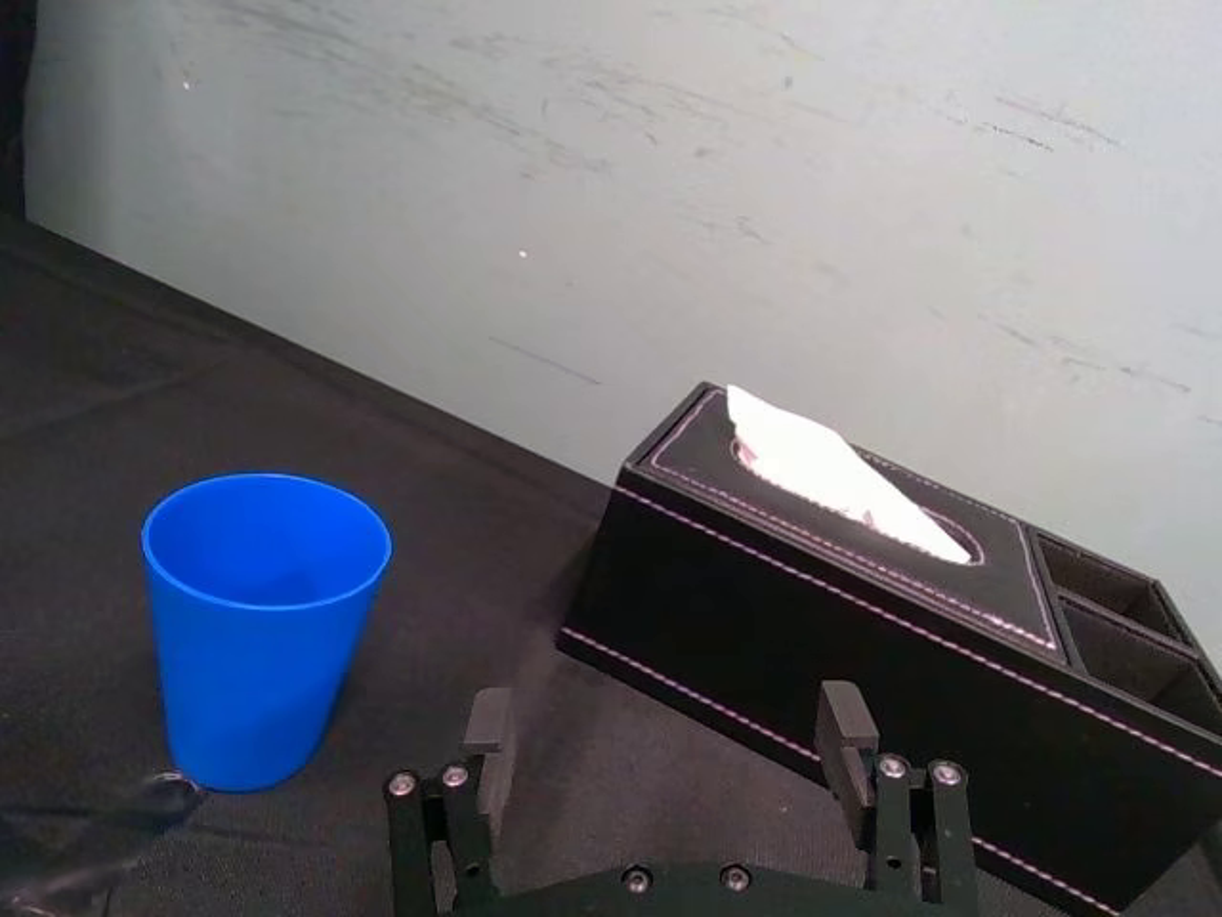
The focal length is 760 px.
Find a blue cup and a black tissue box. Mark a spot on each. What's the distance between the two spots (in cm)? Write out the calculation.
Blue cup: pixel (264, 564), depth ≈ 24.3 cm
Black tissue box: pixel (1037, 663), depth ≈ 25.7 cm
Difference across the image ≈ 26.1 cm
Depth difference = 25.7 - 24.3 = 1.4 cm
Straight-line distance = √(difference across the image² + depth difference²) = √(26.1² + 1.4²) = 26.1 cm
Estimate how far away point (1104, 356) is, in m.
0.573
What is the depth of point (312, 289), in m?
0.788
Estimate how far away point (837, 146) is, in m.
0.579
